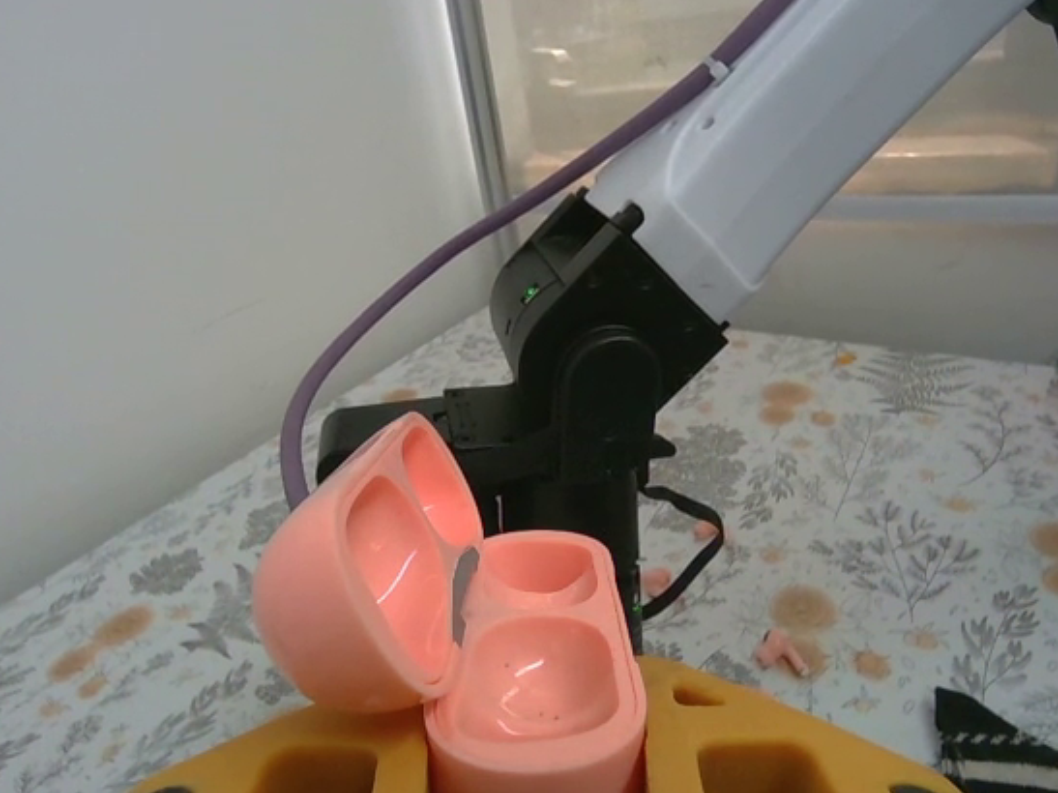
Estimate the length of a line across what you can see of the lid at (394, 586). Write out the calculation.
Real size ≈ 2.3 cm
Edges: (307, 499), (457, 649)
Size in pixels = √((457 − 307)² + (649 − 499)²) = 212 px
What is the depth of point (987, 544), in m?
0.496
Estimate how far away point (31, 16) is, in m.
0.591
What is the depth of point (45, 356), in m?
0.646
